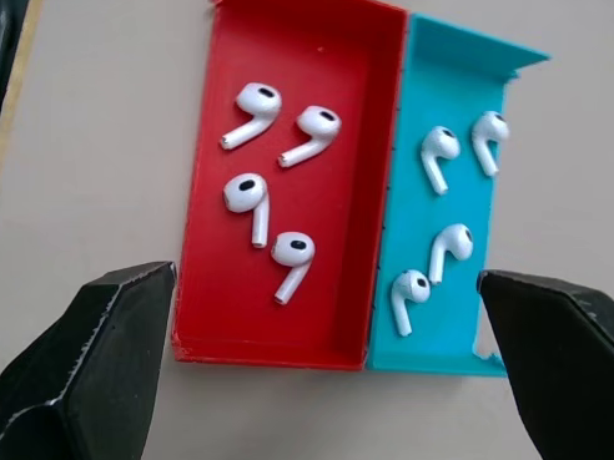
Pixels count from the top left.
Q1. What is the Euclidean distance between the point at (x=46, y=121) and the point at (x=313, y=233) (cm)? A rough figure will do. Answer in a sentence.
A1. The segment joining the point at (x=46, y=121) and the point at (x=313, y=233) has a length of 11 centimeters.

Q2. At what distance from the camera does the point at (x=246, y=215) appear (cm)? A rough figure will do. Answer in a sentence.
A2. The camera is separated from the point at (x=246, y=215) by 20 centimeters.

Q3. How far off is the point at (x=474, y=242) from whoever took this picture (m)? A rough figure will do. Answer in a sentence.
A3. Looking through the camera, the point at (x=474, y=242) is about 0.24 meters away.

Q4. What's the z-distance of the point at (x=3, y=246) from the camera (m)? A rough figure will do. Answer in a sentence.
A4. The camera is separated from the point at (x=3, y=246) by 0.18 meters.

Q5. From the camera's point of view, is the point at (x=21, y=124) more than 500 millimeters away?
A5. no

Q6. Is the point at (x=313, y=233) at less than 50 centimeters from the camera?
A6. yes

